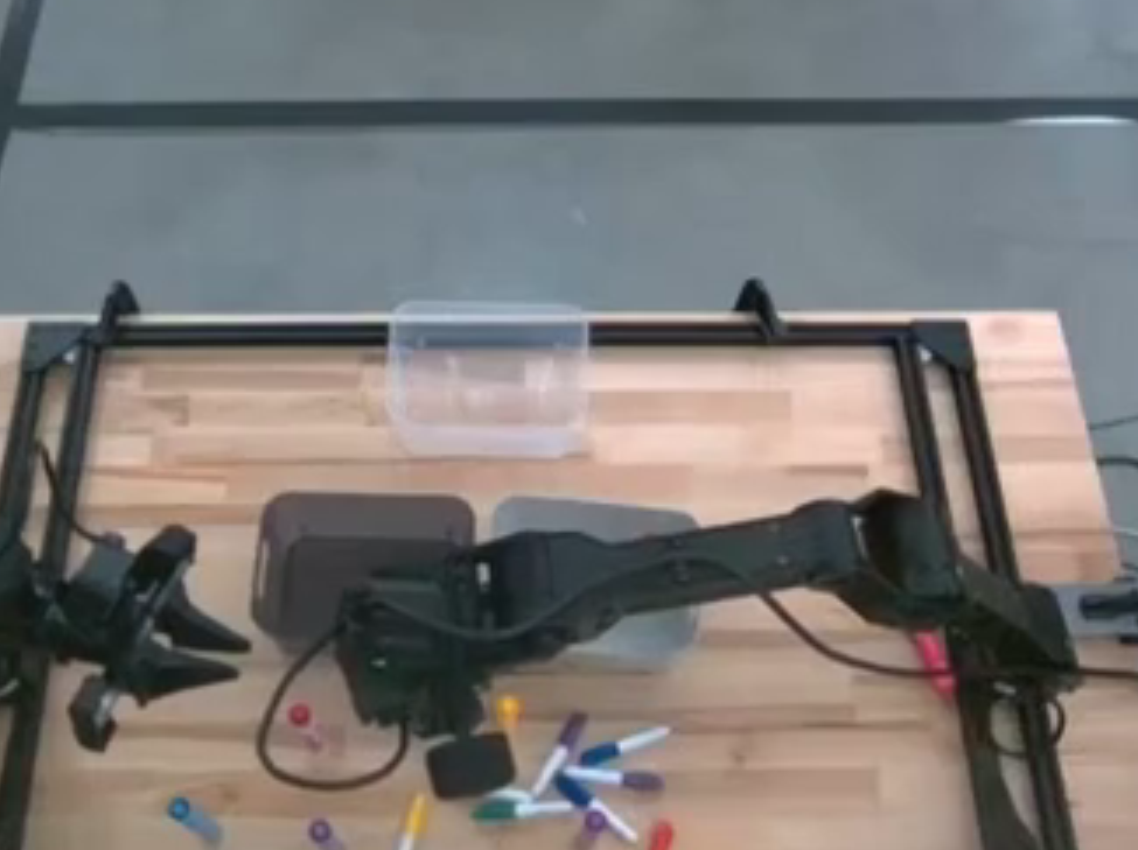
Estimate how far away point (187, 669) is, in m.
0.839
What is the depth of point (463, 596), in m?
0.732
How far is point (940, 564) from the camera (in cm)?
71.2
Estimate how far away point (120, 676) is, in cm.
82.5
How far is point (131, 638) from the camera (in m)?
0.849
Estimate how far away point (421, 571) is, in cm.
87.9
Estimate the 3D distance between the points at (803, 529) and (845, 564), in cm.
3.3
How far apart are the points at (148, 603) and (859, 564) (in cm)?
52.7
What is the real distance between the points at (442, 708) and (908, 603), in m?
0.349
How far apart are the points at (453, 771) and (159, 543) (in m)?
0.297
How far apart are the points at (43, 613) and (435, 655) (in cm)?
31.4
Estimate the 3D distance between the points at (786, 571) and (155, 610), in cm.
48.1
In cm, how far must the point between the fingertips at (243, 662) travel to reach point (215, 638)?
3.0
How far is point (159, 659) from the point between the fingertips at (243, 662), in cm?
6.4
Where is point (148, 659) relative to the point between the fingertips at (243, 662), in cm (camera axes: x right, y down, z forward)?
-6.3, -0.8, -3.5
